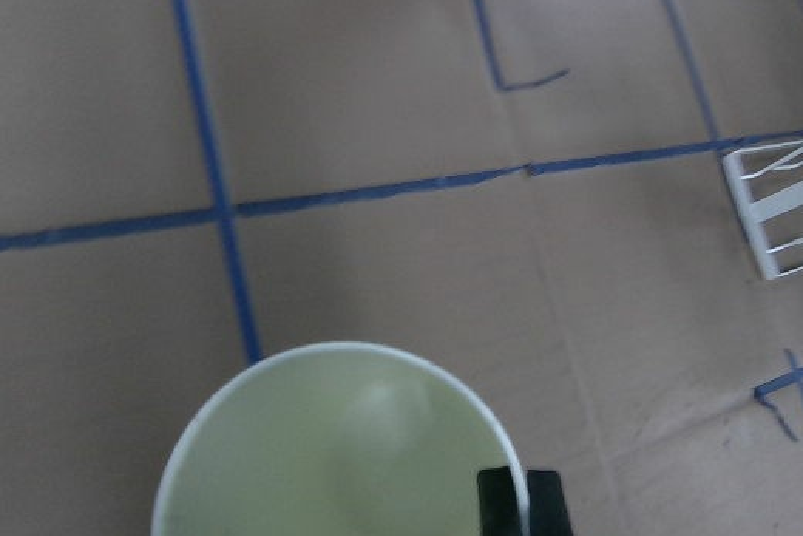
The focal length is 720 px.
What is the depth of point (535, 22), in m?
0.66
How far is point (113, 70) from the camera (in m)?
0.47
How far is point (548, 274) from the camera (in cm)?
58.5
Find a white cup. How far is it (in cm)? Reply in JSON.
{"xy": [331, 465], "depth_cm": 21.3}
